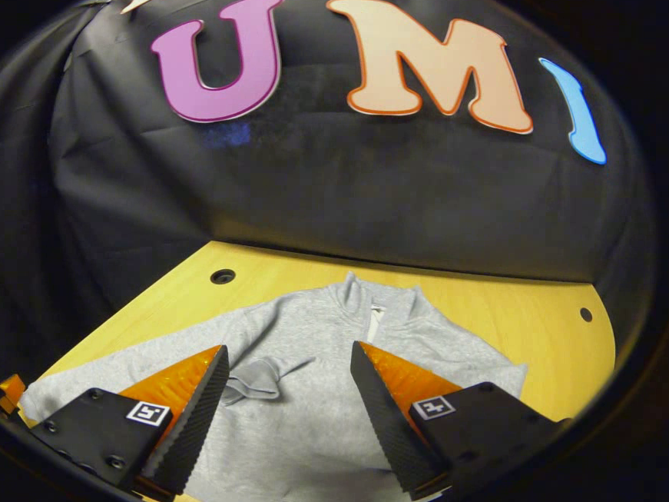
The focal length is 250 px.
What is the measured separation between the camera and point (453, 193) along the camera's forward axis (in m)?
0.41

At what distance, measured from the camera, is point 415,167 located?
15.71 inches

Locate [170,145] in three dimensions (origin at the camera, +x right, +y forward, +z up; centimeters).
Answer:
(-32.9, 38.4, 25.2)

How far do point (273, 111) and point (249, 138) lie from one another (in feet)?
0.24

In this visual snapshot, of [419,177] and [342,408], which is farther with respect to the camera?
[419,177]

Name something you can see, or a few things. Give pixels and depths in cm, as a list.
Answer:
- small crumpled cuff (256, 383): 25.2 cm

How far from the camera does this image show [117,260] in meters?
0.51

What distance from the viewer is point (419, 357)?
0.31 m

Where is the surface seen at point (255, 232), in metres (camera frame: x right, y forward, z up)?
(-0.178, 0.537, 0.047)

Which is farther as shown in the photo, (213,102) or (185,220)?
(185,220)

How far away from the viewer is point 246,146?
403 mm

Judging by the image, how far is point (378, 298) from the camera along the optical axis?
16.75 inches

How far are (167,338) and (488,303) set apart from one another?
583 millimetres

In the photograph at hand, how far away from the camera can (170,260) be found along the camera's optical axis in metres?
0.57

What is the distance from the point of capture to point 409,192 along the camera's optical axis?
427 millimetres

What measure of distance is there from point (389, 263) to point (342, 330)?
22.9 centimetres

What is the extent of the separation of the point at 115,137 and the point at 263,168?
38.4 cm

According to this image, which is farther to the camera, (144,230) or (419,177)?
(144,230)
